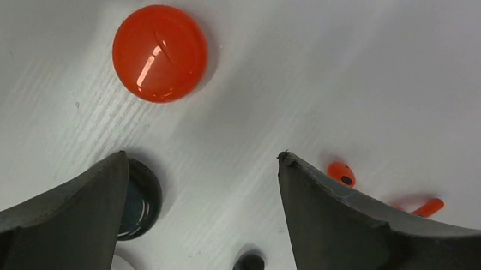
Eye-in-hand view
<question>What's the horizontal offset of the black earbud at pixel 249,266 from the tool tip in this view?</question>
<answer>2.7 cm to the right.</answer>
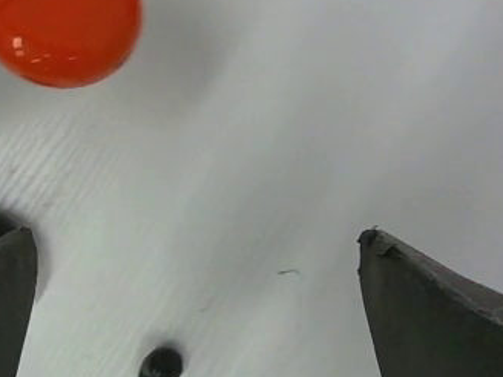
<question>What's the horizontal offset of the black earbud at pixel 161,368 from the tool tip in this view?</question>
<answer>1.5 cm to the left.</answer>
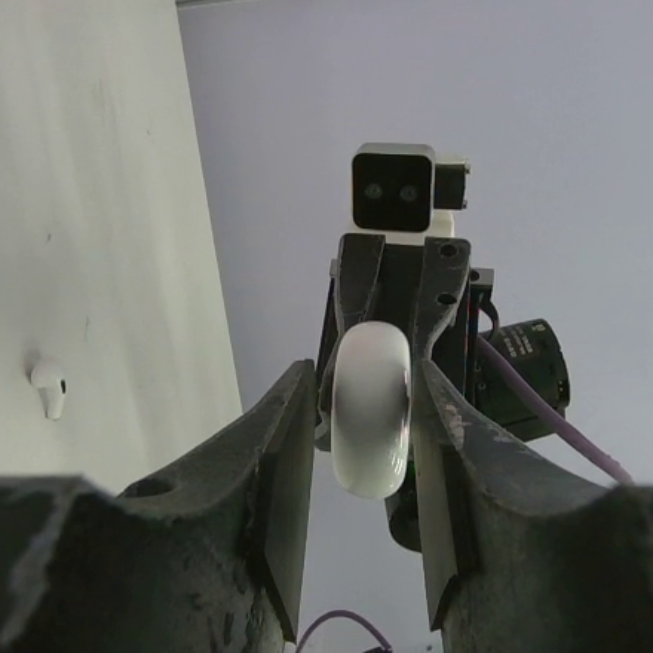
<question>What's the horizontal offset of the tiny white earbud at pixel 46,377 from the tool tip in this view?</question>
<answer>15.3 cm to the left.</answer>
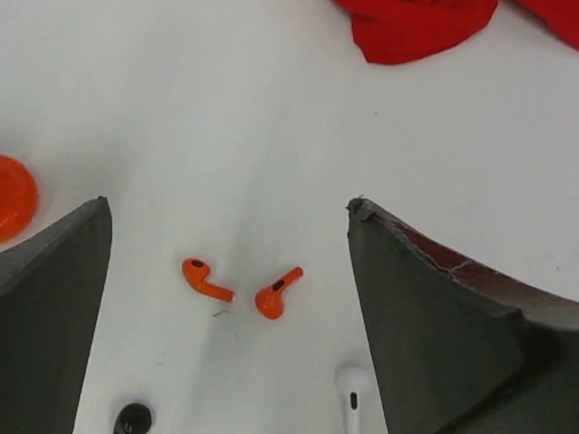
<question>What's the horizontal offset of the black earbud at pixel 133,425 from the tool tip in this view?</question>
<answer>4.5 cm to the left.</answer>
